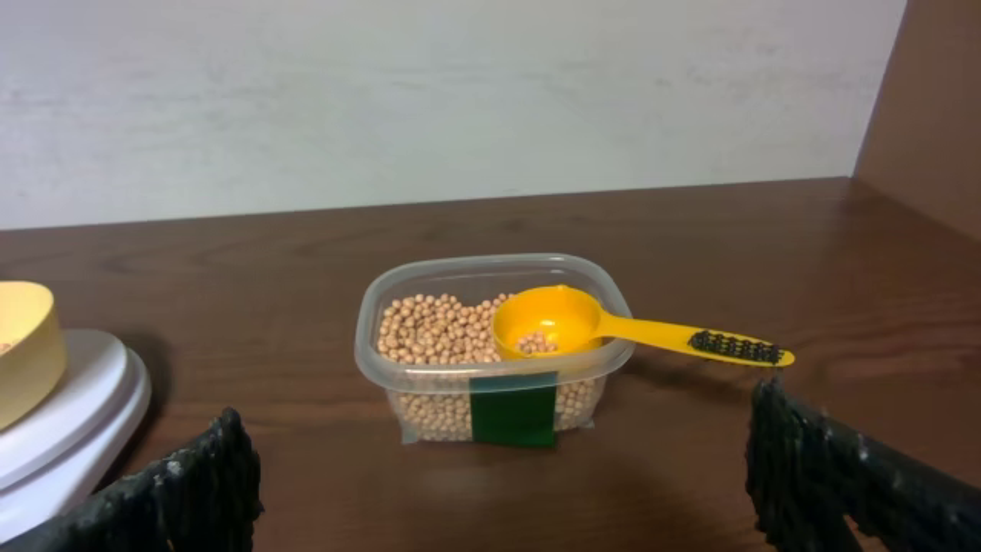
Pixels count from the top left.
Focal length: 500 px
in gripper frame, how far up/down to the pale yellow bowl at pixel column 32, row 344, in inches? The gripper should go 2.9 inches down.
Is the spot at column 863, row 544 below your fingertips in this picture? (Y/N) Y.
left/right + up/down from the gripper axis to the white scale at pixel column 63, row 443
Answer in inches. It's 8.9 inches left and 4.7 inches down.
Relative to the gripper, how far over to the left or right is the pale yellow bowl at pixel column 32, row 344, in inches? Close to 9.7 inches left.
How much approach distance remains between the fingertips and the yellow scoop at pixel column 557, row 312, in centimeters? 20.1 centimeters ahead.
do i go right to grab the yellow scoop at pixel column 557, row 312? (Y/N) Y
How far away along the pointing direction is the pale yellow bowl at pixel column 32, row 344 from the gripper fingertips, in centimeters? 15.3 centimeters forward.
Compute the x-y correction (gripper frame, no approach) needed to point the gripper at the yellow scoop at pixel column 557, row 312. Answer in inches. Shift 1.7 inches right and 3.1 inches down.
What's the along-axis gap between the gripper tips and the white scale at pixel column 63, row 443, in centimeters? Estimated 12.8 centimeters.
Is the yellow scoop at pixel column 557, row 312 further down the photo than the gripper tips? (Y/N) N.
